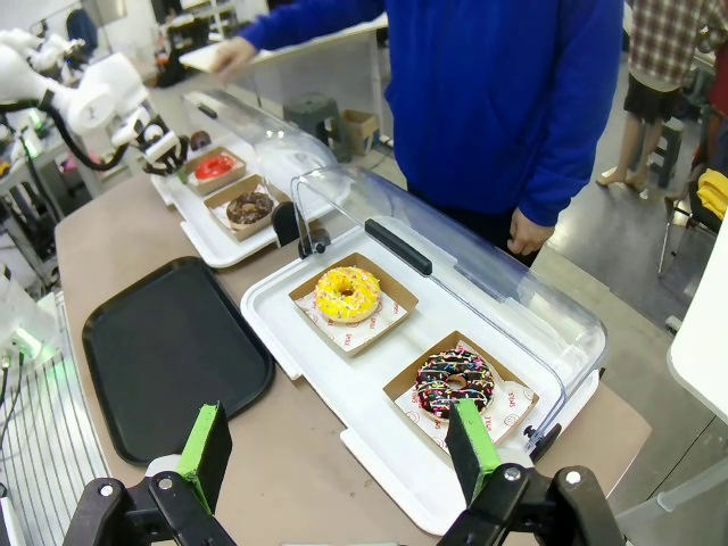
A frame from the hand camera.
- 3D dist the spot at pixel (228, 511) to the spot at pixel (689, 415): 165 cm.
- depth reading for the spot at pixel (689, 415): 119 cm.
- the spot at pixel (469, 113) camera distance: 60 cm.
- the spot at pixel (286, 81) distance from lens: 220 cm.
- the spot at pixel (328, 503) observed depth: 42 cm.
